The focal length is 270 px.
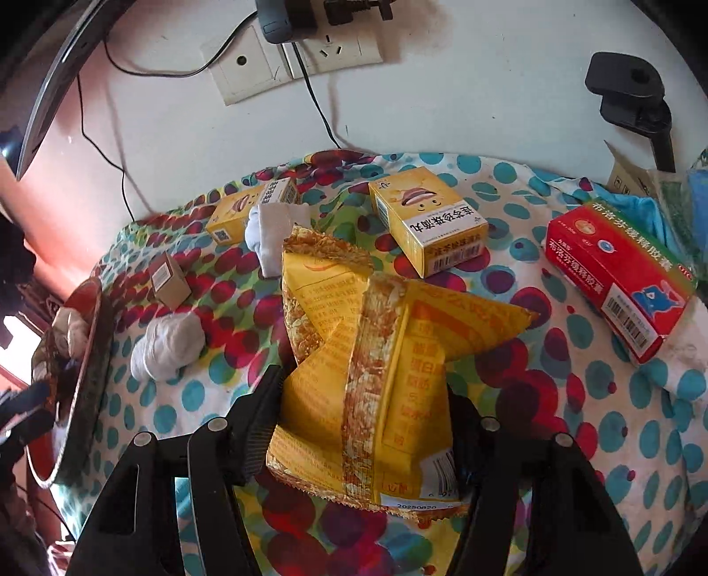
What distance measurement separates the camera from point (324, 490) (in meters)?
0.085

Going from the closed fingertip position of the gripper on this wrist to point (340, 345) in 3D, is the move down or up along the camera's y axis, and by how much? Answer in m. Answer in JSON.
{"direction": "up", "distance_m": 0.022}

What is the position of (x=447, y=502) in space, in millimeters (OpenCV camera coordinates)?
(30, 64, 66)

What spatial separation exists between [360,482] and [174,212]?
0.452 metres

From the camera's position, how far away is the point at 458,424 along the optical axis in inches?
3.14

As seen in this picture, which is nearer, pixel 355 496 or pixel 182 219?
pixel 355 496

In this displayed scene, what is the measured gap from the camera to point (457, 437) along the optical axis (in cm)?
7.5

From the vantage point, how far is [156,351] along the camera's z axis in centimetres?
15.9

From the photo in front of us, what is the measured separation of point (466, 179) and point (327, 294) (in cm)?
20.3

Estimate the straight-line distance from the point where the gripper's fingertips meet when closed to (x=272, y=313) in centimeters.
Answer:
8.9

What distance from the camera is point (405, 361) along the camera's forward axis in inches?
3.02

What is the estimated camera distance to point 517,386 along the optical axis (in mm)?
119

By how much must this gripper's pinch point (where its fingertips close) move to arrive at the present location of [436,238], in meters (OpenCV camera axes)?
(0.048, -0.074, 0.024)

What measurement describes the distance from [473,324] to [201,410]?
0.178m

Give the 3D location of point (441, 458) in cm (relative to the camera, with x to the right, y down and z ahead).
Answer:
(2.8, 4.9, 7.2)

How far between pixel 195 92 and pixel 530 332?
0.385 m

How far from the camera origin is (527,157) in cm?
21.5

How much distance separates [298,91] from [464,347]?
10.63 inches

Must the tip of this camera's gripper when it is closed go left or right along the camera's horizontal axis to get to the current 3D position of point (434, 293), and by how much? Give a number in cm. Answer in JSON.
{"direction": "right", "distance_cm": 2.3}

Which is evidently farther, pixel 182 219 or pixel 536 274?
pixel 182 219

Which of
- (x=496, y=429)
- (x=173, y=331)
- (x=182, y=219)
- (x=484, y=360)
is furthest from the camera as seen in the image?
(x=182, y=219)

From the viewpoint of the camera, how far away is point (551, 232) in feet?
0.469

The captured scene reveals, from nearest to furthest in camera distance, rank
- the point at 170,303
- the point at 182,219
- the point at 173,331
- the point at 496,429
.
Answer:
1. the point at 496,429
2. the point at 173,331
3. the point at 170,303
4. the point at 182,219

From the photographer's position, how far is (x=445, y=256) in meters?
0.163

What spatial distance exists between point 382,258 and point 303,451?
5.59 inches

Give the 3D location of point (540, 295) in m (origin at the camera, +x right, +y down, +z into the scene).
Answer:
(0.117, -0.004, 0.141)
